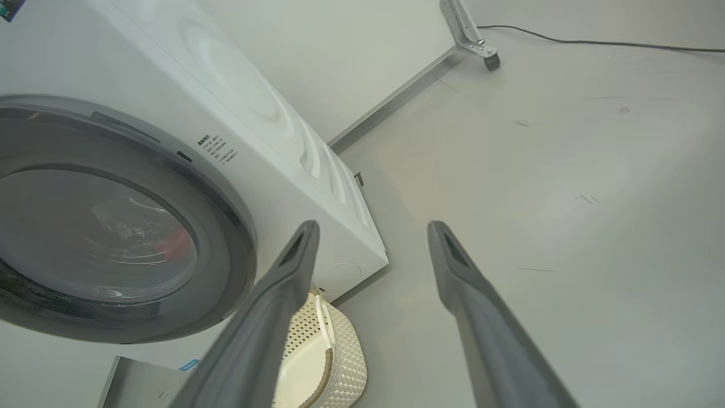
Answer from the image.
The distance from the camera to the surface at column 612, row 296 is 38.1 centimeters.
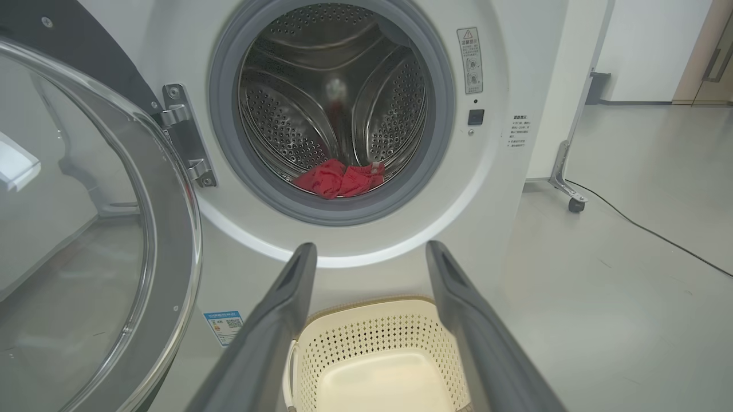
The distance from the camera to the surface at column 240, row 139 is 37.7 centimeters.
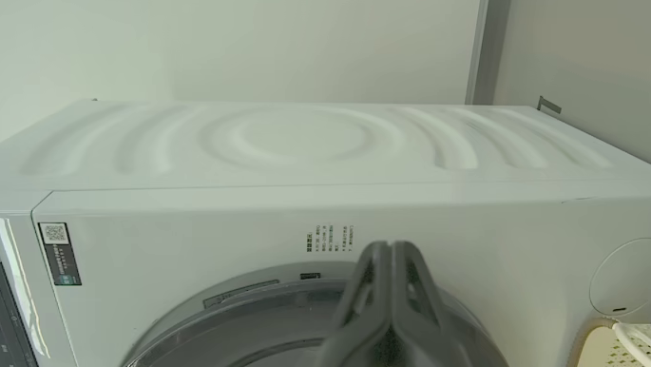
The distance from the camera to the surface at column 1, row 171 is 45.7 centimeters.
